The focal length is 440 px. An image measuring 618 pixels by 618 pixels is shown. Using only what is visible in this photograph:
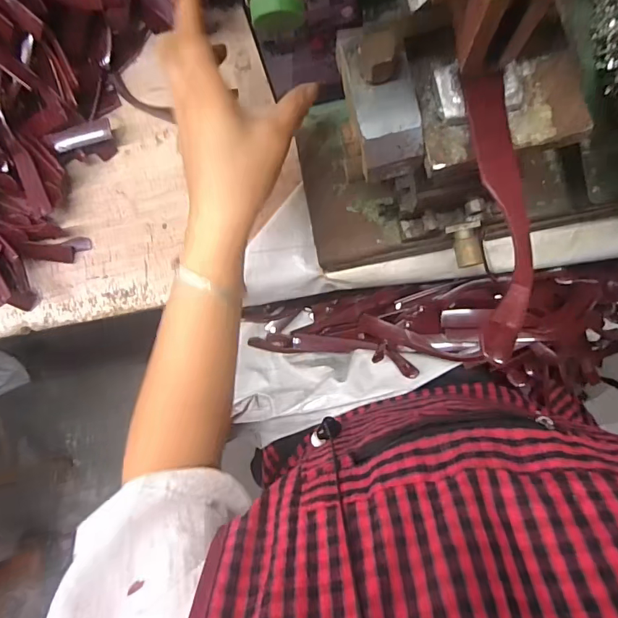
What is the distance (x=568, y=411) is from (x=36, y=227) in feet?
2.045

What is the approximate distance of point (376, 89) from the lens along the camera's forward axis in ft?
0.741

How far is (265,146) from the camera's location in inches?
11.65

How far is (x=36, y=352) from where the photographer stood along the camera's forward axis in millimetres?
1469

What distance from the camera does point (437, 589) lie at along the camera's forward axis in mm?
200

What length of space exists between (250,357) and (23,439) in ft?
4.794

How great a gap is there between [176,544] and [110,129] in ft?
1.350

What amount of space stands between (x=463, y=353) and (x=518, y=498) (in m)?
0.228

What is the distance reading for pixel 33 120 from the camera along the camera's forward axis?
0.463 m

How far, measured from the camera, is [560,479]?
0.783 feet

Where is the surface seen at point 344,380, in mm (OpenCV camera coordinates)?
(37, 74, 456)

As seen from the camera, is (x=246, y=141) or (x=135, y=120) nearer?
(x=246, y=141)

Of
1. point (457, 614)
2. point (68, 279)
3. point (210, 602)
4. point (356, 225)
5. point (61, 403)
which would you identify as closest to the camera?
point (457, 614)

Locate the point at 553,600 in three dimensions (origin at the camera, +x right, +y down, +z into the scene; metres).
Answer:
(0.113, 0.134, 0.203)

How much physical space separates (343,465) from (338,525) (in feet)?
0.167

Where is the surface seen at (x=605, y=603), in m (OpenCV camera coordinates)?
(0.131, 0.130, 0.194)

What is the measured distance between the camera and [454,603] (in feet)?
0.633

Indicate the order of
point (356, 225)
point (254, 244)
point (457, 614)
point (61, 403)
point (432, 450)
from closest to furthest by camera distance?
1. point (457, 614)
2. point (432, 450)
3. point (356, 225)
4. point (254, 244)
5. point (61, 403)

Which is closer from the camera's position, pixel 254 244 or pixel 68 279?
pixel 254 244

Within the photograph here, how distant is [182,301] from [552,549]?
0.868 feet

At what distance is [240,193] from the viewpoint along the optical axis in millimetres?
301

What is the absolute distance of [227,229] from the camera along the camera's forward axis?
0.308 m

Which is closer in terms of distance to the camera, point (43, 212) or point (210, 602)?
point (210, 602)
